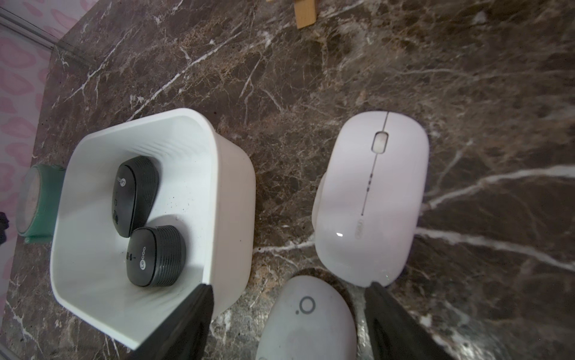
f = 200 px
Prompt: Determine the displacement, expressed in the gripper frame, that brings the fingertips to the white mouse near [370, 190].
Response: right: 5.0 centimetres / up: 2.9 centimetres / forward: 4.3 centimetres

Prompt: How far is the black mouse near [136, 183] from the end effector fingertips?
Response: 23.4 centimetres

